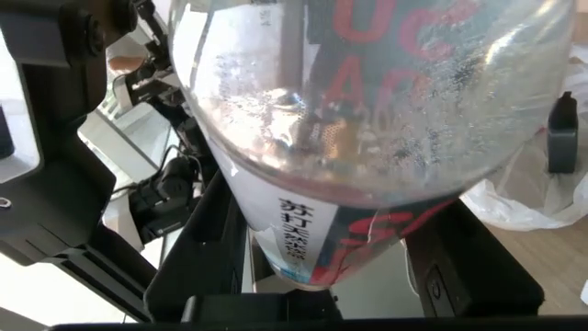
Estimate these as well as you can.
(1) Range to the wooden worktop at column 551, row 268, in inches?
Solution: 18.0 inches
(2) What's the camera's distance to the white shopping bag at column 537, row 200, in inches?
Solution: 20.7 inches
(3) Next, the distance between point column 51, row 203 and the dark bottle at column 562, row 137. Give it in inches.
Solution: 26.9 inches
